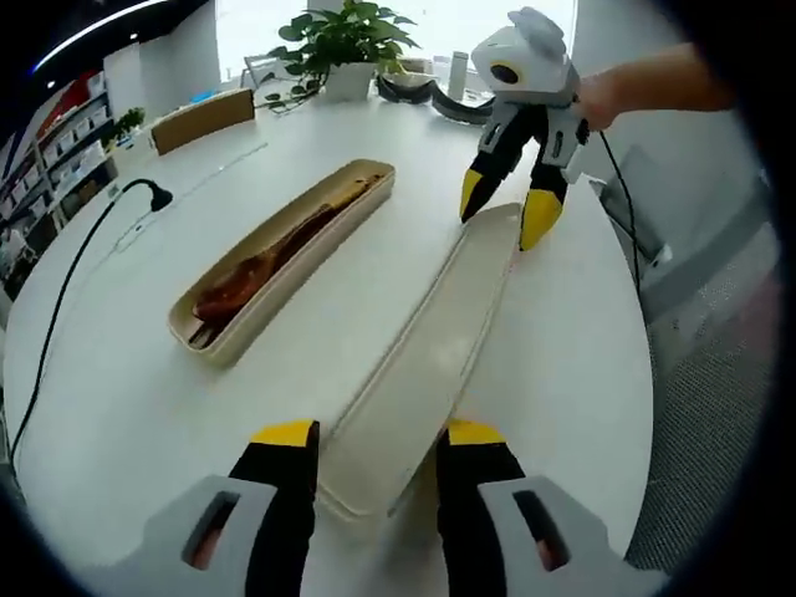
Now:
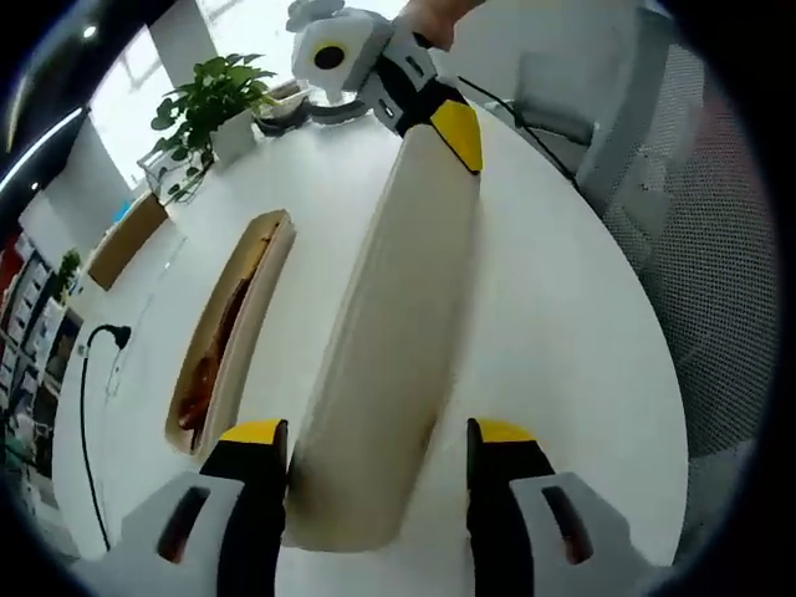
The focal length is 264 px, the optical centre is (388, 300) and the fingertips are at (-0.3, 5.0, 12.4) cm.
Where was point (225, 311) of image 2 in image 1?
[299, 225]
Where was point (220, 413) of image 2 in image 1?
[250, 319]
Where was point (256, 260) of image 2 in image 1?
[350, 197]
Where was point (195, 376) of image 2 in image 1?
[241, 268]
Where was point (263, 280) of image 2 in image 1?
[348, 219]
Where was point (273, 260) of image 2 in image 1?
[364, 207]
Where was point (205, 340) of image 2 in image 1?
[265, 241]
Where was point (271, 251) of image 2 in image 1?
[367, 198]
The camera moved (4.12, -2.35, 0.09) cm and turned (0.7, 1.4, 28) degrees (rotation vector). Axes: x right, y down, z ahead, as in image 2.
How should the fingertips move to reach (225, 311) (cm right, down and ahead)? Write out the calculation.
In image 1: (299, 225)
Lens distortion: too large to triangulate
Depth by eye ~ 18.0 cm
Right of the camera ~ -12.9 cm
Down from the camera ~ 0.8 cm
From the fingertips = (right, down, depth) - fingertips = (-12.9, 0.8, 18.0) - (-0.3, 5.0, 12.4) = (-12.6, -4.2, 5.6) cm
If I closed now, would that point be between the fingertips? no
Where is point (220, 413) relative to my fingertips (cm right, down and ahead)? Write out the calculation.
In image 1: (250, 319)
Lens distortion: too large to triangulate
Depth by eye ~ 13.6 cm
Right of the camera ~ -11.0 cm
Down from the camera ~ 7.4 cm
From the fingertips = (right, down, depth) - fingertips = (-11.0, 7.4, 13.6) - (-0.3, 5.0, 12.4) = (-10.7, 2.4, 1.2) cm
If I closed now, would that point be between the fingertips? no
